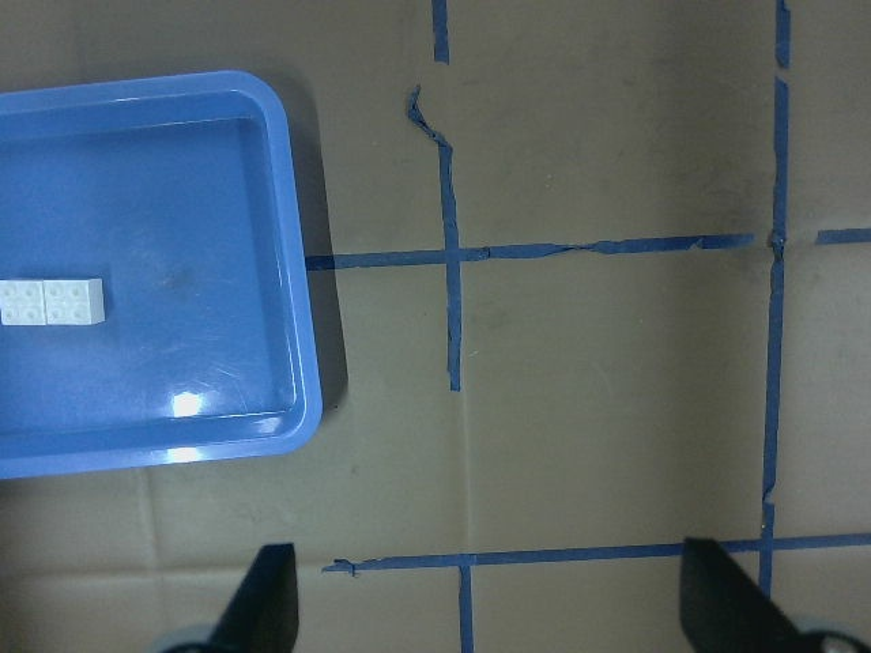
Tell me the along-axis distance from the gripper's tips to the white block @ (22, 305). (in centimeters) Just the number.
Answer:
29.3
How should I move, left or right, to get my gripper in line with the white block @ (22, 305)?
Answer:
left
